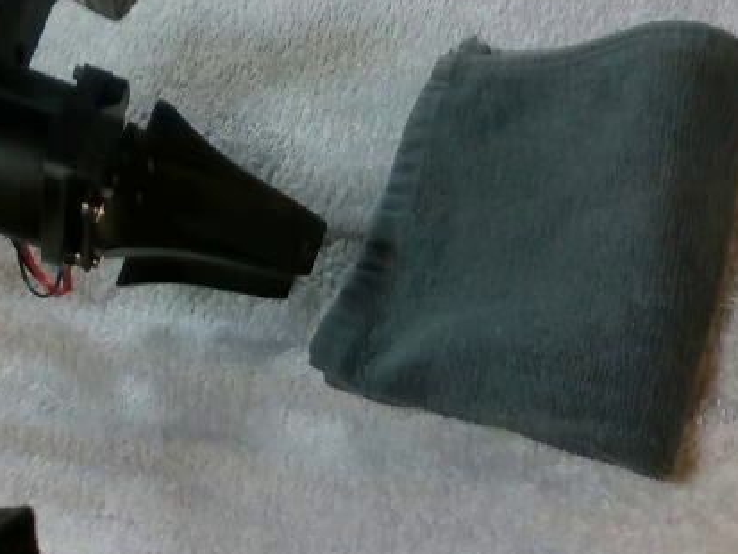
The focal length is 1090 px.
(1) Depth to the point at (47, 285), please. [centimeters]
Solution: 49.4
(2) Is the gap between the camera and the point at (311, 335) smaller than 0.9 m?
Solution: Yes
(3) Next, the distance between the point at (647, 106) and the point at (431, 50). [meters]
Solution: 0.105
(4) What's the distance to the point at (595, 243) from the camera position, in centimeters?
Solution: 36.3
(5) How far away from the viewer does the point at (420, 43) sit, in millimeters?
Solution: 446
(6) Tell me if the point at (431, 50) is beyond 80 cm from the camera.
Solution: No
